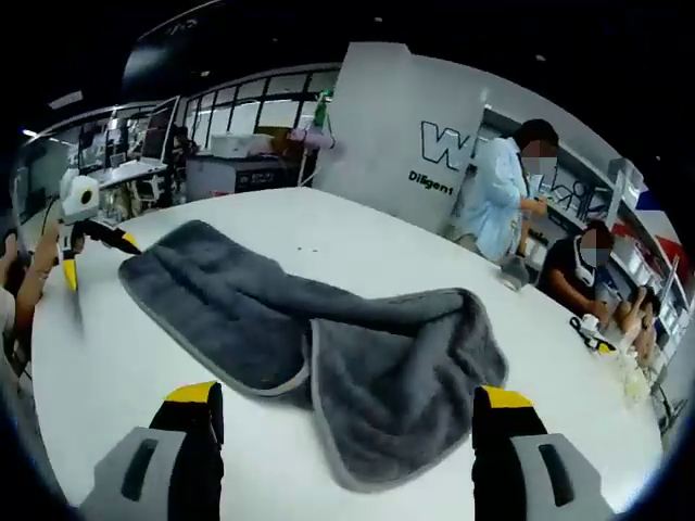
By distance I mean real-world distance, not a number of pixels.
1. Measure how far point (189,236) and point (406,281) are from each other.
Straight line: 45.1 centimetres.
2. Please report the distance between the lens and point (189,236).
Roughly 35.6 centimetres from the viewpoint.
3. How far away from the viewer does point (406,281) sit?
Estimated at 47.1 centimetres.
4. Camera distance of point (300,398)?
The depth is 20.2 centimetres.
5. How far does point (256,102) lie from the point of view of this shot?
Roughly 312.9 centimetres.
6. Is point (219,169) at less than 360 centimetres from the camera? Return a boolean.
true
